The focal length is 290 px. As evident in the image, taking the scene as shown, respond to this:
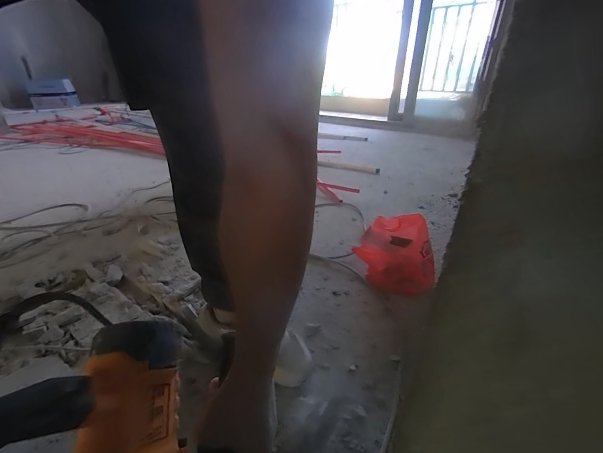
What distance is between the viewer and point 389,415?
519 millimetres

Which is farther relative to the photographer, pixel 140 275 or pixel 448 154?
pixel 448 154

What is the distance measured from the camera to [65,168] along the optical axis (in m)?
1.785

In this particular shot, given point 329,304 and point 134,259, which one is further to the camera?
point 134,259

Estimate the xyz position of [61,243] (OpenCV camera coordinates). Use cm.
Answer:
(-87.0, 6.1, 105.0)

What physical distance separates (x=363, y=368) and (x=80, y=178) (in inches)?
77.92

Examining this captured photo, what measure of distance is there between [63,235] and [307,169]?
1.236 meters

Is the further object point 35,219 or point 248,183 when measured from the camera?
point 35,219

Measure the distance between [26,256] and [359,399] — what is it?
1160 mm

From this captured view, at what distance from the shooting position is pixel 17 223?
116.3 cm

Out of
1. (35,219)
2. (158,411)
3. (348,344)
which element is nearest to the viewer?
(158,411)

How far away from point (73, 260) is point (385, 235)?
1012mm

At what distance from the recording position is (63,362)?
2.109ft

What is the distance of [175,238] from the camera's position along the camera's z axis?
1.074 metres

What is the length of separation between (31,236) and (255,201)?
124.2 centimetres

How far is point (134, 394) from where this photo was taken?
25.8 cm

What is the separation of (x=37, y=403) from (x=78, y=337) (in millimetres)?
589

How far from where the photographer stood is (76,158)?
1.888 meters

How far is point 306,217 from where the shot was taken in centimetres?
26.5

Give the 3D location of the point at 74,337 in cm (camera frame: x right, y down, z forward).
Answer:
(-54.0, 26.4, 68.7)

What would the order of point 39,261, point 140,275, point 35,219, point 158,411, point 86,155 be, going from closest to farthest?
point 158,411 → point 140,275 → point 39,261 → point 35,219 → point 86,155

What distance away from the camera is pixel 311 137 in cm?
23.7

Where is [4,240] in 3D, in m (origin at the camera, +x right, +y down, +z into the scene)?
(-1.053, 0.051, 1.024)
